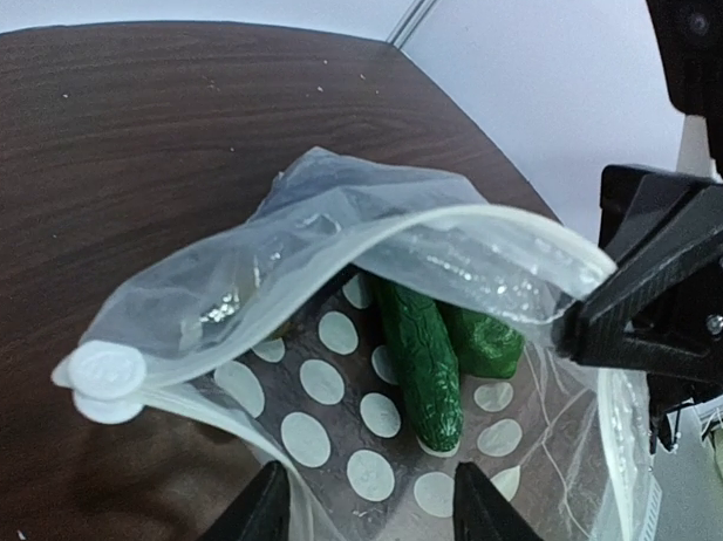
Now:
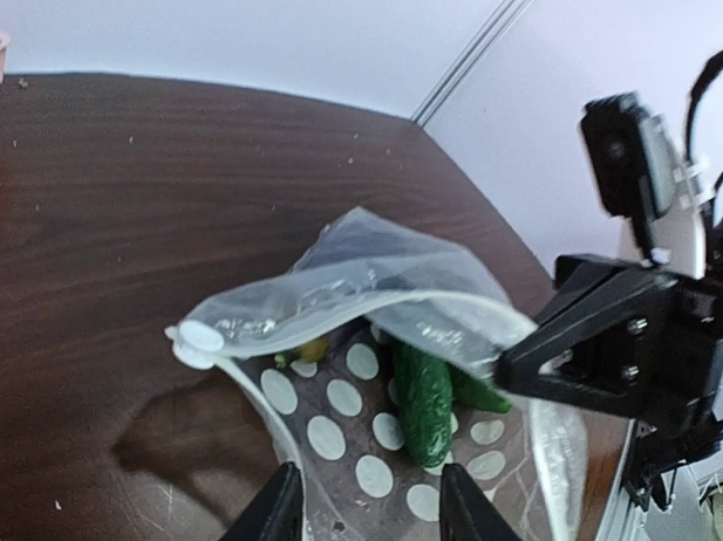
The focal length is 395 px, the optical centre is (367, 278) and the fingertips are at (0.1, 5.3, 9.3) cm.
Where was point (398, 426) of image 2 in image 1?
[393, 407]
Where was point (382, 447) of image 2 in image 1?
[376, 436]
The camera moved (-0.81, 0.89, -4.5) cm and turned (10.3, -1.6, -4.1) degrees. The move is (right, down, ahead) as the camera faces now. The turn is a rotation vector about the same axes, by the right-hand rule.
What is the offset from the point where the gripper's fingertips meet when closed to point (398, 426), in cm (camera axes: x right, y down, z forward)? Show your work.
Match in image 1: (393, 407)
Lens distortion: too large to triangulate
Estimated depth ≈ 27.1 cm
Right of the camera ≈ 2.3 cm
Down from the camera ≈ 10.7 cm
From the fingertips = (right, down, depth) − fingertips = (2.3, 10.7, 27.1) − (0.1, 5.3, 9.3) = (2.2, 5.4, 17.8) cm
Between the fingers? no
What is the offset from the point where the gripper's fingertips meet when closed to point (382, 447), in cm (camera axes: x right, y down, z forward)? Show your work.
Match in image 1: (376, 436)
Lens distortion: too large to triangulate
Estimated depth ≈ 25.5 cm
Right of the camera ≈ 1.0 cm
Down from the camera ≈ 11.7 cm
From the fingertips = (right, down, depth) − fingertips = (1.0, 11.7, 25.5) − (0.1, 5.3, 9.3) = (0.9, 6.4, 16.2) cm
Between the fingers? no
